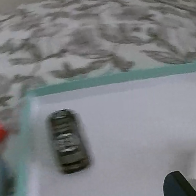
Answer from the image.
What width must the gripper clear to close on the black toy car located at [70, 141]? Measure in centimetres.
3.1

